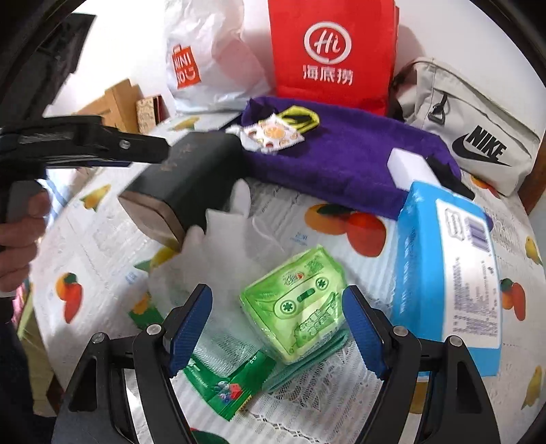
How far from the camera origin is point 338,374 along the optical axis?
12.0 centimetres

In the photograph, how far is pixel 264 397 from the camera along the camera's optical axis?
112mm

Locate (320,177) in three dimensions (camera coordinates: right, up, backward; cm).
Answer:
(4.3, 5.5, -20.1)

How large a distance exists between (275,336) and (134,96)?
1.03m

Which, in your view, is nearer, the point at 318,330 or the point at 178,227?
the point at 318,330

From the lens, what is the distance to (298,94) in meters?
0.35

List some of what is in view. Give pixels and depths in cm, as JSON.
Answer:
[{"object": "green sachet", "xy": [232, 385], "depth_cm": 10.9}, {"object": "blue tissue pack", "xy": [443, 266], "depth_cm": 10.2}, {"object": "green tissue pack", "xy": [297, 300], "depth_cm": 12.6}, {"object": "white glove", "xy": [232, 232], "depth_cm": 14.9}]

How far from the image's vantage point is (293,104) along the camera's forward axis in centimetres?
33.7

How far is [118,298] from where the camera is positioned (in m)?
0.16

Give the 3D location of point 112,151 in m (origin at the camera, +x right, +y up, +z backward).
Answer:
(-0.094, 0.046, -0.086)

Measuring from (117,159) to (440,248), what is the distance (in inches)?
8.41

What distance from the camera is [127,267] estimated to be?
17.8 centimetres

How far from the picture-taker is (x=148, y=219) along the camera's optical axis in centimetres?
16.2

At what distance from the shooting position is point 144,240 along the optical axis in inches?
7.84

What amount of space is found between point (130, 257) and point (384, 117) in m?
0.42

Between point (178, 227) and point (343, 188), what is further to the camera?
point (343, 188)

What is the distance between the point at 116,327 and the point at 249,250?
0.15m

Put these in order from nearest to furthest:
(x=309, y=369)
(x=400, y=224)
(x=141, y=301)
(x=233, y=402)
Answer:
(x=233, y=402)
(x=309, y=369)
(x=141, y=301)
(x=400, y=224)
